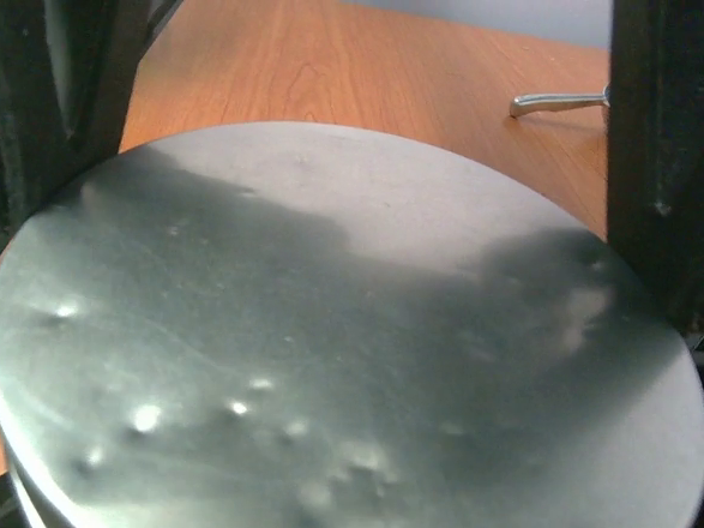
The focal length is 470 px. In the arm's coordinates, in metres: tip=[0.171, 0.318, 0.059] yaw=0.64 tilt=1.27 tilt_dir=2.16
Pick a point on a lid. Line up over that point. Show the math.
Lid: at (332, 348)
Where the gripper would land: (326, 453)
Offset right in the picture ~ -0.008 m
Offset up in the picture ~ -0.014 m (measured in the arm's xy plane; from this camera angle, the point appears above the landing spot)
Picture right, in the arm's axes = (cos(yaw), sin(yaw)) = (cos(0.64), sin(0.64)) = (0.802, 0.597)
Picture up, in the arm's axes = (-sin(yaw), cos(yaw)) = (-0.597, 0.802)
Move = offset right * picture right + offset up * picture up = -0.008 * (0.802, 0.597) + (-0.014) * (-0.597, 0.802) = (0.002, -0.016) m
Goal = tip + move = (0.171, 0.318) + (0.002, -0.016) = (0.173, 0.302) m
Length of the move = sqrt(0.002**2 + (-0.016)**2) = 0.016 m
Lined up before moving (within 0.02 m)? 0.016 < 0.02, so yes
